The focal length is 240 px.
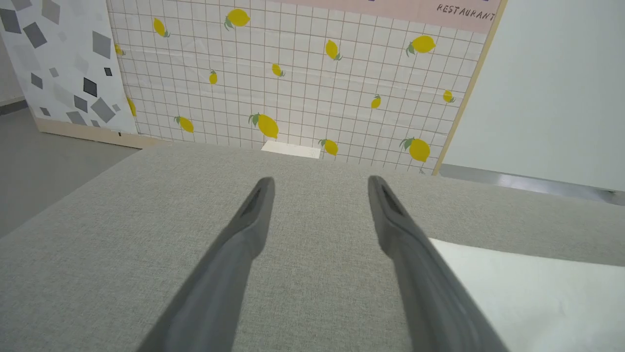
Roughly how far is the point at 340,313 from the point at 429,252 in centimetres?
15.9

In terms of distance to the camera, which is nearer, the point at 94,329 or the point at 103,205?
the point at 94,329

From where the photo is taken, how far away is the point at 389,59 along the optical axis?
773 millimetres

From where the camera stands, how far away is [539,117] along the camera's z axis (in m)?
0.96

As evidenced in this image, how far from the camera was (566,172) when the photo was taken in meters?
1.06

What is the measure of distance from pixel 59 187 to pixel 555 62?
1.89 metres

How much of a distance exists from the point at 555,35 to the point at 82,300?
1.37 metres

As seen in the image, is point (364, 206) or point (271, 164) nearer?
point (364, 206)

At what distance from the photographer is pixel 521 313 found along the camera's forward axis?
0.20 meters

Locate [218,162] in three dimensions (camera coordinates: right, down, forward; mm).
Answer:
(-154, -8, 395)

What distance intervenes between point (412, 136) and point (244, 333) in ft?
2.84

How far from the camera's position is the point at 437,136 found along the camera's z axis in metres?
0.88

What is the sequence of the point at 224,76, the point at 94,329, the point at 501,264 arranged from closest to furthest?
1. the point at 94,329
2. the point at 501,264
3. the point at 224,76

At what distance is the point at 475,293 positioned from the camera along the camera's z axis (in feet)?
0.72

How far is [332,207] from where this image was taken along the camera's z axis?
1.029 feet

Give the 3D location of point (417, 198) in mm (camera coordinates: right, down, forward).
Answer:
(157, 46, 351)

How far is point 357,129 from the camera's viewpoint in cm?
90.4

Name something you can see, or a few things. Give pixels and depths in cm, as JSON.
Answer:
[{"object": "lemon-patterned panel", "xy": [293, 73], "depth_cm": 82.9}]
